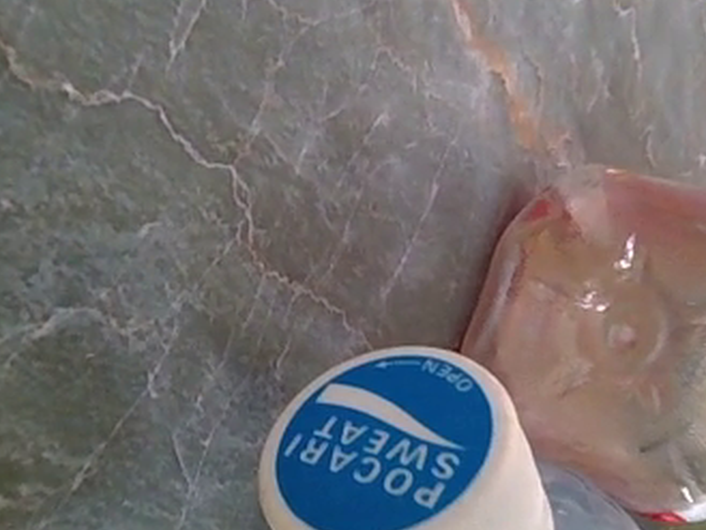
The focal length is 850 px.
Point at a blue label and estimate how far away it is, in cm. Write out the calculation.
Location: (391, 438)
Edges: (283, 497), (483, 397)
Size in the image = √((483 − 283)² + (497 − 397)²) = 224 px
Actual size ≈ 2.4 cm
Distance = focal length × actual size / size in the image = 850 × 2.4 / 224 = 9.1 cm
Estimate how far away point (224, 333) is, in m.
0.112
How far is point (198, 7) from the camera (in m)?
0.096
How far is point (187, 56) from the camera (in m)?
0.096
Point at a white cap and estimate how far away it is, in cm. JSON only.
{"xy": [406, 507], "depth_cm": 8.6}
